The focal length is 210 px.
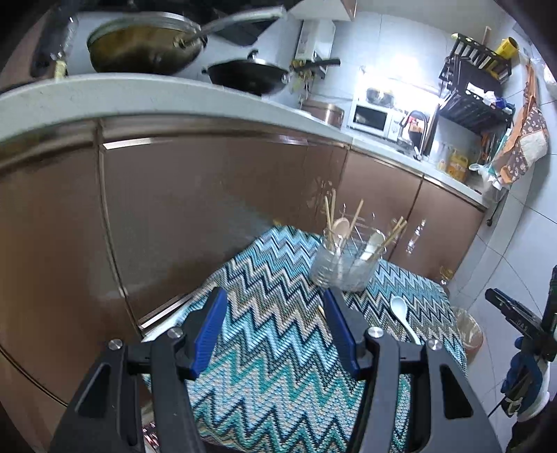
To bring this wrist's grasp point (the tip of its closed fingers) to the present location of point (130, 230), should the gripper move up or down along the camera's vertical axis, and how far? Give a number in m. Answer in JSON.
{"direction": "up", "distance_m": 0.040}

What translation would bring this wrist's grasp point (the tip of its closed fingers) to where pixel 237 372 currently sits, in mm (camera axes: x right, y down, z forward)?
(-52, 155, 118)

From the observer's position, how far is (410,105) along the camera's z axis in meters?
1.19

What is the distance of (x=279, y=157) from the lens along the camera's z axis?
19.70 inches

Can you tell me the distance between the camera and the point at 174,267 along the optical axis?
346 millimetres

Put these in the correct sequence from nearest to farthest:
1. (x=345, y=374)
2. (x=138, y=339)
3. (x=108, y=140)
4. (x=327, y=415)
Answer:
(x=108, y=140) < (x=327, y=415) < (x=345, y=374) < (x=138, y=339)

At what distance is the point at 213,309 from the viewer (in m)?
0.10

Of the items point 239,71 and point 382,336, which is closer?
point 382,336

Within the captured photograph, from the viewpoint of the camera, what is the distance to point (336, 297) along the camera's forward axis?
10.5 centimetres

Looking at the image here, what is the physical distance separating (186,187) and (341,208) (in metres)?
1.07

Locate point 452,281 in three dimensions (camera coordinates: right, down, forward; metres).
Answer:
(1.058, 0.275, 0.935)

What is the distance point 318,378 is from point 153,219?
0.33m

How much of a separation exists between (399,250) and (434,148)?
2.908 ft

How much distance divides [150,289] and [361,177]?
44.59 inches

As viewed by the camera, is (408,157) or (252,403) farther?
(408,157)

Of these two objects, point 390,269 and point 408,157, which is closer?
point 390,269

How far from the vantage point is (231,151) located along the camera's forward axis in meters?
0.35

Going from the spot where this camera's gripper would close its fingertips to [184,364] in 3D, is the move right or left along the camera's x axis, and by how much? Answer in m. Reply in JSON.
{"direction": "left", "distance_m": 0.033}

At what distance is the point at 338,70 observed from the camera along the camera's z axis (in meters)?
1.34

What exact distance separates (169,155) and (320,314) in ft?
1.20

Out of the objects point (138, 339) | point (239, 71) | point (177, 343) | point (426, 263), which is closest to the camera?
point (177, 343)

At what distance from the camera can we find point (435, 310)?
1.390ft

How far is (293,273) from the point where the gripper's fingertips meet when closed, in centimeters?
35.2

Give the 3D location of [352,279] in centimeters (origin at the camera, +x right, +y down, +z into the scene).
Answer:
(16.3, 9.4, 42.9)

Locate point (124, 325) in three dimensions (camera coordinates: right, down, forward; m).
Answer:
(-0.257, 0.154, 0.273)

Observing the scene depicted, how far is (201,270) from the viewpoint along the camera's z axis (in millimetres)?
419

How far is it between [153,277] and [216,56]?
986mm
